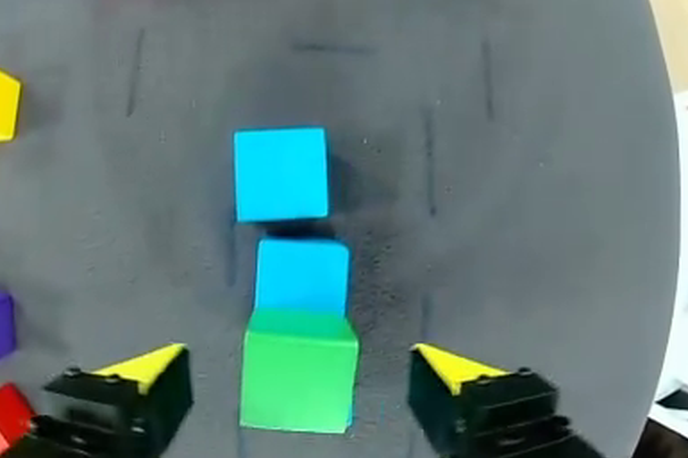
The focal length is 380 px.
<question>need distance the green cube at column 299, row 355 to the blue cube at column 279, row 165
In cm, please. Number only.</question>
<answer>6.0</answer>
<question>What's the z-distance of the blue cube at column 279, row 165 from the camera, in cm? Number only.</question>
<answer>12.1</answer>
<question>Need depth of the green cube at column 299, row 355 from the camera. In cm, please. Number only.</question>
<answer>9.2</answer>
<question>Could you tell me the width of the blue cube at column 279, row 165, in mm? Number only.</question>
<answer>29</answer>
